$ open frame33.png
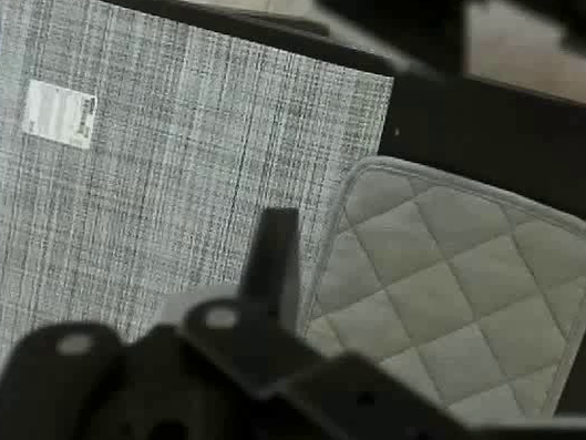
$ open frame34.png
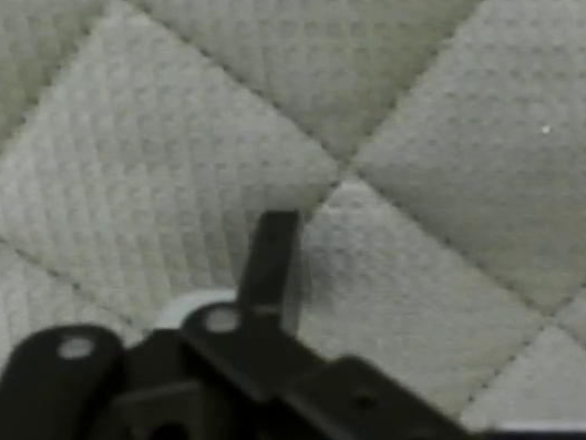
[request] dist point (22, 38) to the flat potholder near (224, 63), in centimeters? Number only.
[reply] 3.8
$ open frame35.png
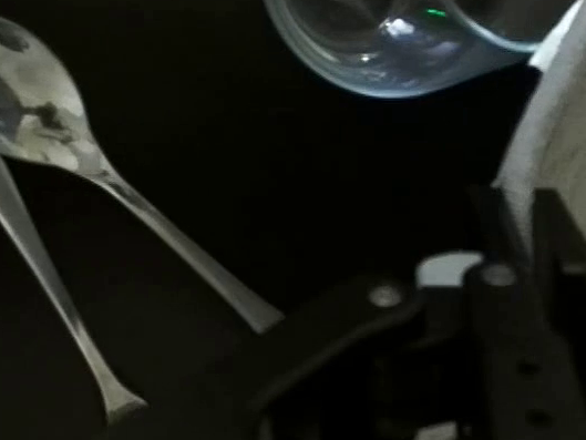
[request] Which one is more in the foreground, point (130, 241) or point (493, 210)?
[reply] point (493, 210)
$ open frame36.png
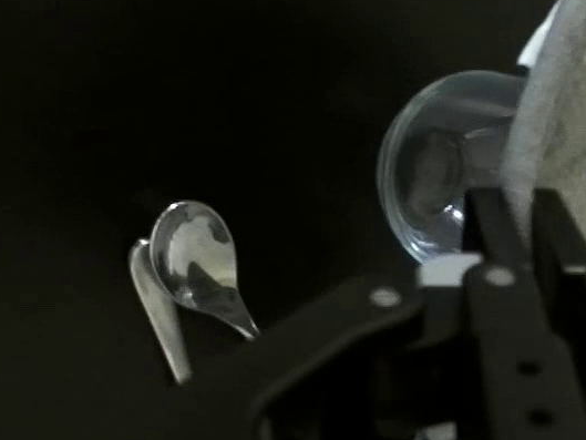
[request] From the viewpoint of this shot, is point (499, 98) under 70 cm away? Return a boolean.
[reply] true
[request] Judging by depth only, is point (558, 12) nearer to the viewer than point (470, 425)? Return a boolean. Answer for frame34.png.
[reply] true
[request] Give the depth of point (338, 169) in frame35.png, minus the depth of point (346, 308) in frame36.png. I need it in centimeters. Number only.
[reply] 18.6
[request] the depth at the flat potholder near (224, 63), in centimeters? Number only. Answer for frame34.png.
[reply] 15.7
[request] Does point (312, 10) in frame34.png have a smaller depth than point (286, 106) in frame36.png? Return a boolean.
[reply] true
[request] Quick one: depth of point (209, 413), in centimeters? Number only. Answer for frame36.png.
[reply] 9.8
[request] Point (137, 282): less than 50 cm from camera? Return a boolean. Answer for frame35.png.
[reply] true
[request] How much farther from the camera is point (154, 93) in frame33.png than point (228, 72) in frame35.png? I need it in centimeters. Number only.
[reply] 38.2
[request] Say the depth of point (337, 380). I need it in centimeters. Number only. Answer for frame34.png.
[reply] 9.6
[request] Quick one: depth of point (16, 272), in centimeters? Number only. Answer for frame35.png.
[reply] 26.5
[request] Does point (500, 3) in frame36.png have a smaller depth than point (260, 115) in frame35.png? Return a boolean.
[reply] false
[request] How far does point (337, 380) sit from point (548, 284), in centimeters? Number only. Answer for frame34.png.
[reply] 8.6
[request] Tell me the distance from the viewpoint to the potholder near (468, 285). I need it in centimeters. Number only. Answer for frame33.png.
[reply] 61.6
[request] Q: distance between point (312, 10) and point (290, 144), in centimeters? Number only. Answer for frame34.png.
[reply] 2.7
